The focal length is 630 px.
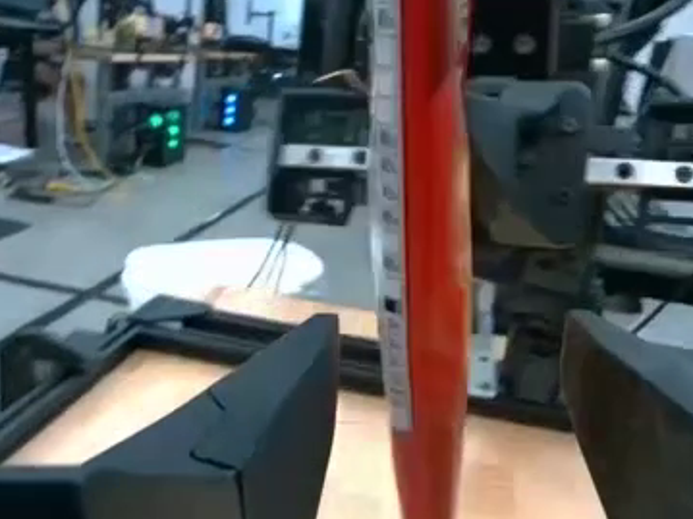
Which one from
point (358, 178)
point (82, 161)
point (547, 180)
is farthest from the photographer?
point (82, 161)

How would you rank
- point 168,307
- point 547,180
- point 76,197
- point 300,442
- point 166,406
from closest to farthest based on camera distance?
point 300,442, point 547,180, point 166,406, point 168,307, point 76,197

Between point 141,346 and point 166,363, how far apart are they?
0.034 metres

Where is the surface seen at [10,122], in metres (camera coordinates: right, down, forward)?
(-2.455, -1.010, 4.738)

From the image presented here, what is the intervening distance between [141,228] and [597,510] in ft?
11.126

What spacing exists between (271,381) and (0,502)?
45 mm

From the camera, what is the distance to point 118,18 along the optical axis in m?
4.924

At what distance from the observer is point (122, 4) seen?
4.980 metres

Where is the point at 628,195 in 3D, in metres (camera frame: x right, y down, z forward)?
(0.108, -0.024, 0.230)

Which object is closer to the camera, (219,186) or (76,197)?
(76,197)

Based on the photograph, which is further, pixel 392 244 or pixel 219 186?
pixel 219 186

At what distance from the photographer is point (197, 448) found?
6.4 centimetres

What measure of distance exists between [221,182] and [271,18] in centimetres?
172.4

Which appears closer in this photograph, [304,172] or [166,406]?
[304,172]

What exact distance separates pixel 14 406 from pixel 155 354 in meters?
0.135

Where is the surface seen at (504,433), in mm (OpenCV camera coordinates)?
(135, 148, 527)

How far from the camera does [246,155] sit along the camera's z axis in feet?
17.790

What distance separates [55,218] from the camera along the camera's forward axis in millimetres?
3549

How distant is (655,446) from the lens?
7.3 cm

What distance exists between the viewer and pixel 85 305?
2.628 metres

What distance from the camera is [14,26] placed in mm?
4037

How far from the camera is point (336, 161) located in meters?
0.257

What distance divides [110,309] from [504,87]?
2576mm
